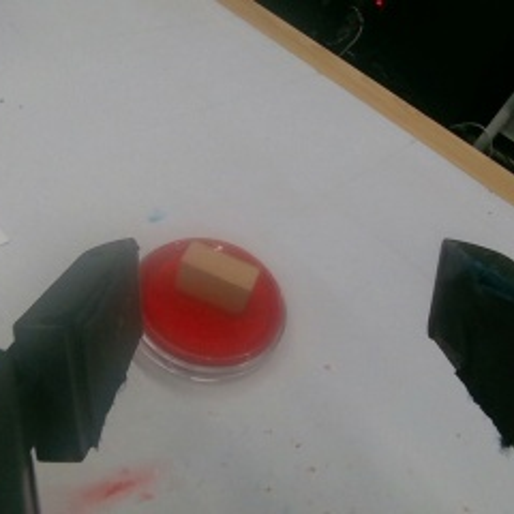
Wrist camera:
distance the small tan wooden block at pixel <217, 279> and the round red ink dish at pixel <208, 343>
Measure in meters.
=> approximately 0.030 m
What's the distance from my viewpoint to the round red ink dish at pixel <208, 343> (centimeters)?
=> approximately 21.4 cm
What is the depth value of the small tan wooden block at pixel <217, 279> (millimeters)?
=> approximately 213 mm
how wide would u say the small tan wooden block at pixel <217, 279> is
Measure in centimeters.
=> approximately 2.4 cm
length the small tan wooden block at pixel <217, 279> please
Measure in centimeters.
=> approximately 3.5 cm
